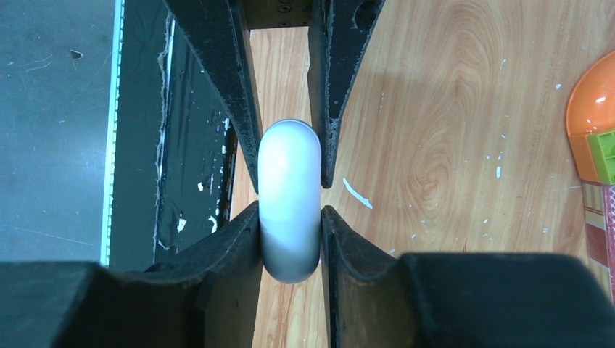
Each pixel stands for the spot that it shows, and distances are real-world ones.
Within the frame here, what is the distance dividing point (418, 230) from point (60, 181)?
36.0 cm

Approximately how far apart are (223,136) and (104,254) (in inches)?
7.24

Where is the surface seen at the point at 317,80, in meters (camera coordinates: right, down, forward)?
(0.005, -0.035, 0.118)

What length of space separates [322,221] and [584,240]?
0.720 feet

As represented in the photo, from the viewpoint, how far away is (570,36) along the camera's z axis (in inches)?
8.31

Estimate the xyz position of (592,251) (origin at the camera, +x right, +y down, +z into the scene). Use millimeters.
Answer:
(202, 56, 216)

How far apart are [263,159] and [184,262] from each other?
4.7cm

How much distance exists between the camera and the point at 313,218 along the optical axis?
114 millimetres

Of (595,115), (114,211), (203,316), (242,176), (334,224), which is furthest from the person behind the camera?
(114,211)

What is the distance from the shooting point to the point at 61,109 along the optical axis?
1.037ft

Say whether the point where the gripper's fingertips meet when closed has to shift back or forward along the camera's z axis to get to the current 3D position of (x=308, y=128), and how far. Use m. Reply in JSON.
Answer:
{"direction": "back", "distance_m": 0.035}

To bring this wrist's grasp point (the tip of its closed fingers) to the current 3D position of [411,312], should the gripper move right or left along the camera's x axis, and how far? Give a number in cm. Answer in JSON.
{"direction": "right", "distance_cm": 1.9}

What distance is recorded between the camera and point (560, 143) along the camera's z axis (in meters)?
0.219

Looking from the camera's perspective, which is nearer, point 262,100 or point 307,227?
point 307,227

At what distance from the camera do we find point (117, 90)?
0.298 meters

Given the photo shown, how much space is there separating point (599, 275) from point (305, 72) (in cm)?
25.9

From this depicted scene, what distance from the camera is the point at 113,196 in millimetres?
311

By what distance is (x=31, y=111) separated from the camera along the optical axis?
0.326 metres

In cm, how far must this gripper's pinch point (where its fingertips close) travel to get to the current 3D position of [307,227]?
3.7

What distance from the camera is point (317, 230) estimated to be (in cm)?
11.6

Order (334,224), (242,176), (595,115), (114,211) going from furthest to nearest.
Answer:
1. (114,211)
2. (242,176)
3. (595,115)
4. (334,224)

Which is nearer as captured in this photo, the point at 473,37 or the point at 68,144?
the point at 473,37

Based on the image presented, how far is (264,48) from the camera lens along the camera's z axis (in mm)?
262

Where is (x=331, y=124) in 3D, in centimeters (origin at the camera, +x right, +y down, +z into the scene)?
(1.1, -1.8, 12.0)

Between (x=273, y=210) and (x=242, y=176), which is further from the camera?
(x=242, y=176)

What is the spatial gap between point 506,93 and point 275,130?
196 mm

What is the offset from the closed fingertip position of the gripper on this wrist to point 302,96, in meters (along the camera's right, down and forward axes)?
(0.004, -0.081, 0.110)
